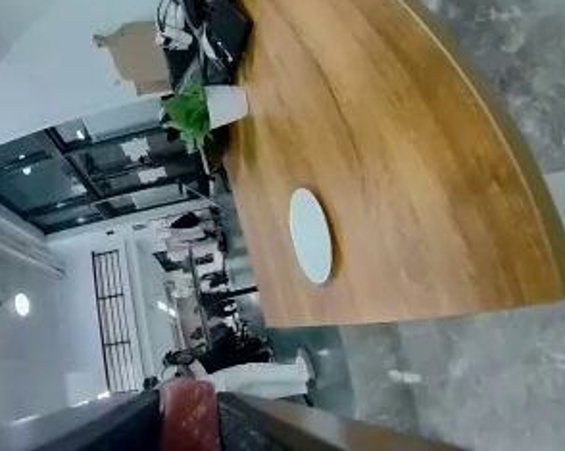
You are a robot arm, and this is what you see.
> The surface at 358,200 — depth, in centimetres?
36.8
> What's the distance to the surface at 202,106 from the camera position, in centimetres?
69.8
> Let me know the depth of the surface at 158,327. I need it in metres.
5.439
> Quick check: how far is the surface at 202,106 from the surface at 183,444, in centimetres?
74.0
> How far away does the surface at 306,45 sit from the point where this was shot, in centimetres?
38.5
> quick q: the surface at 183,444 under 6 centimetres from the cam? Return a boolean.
false
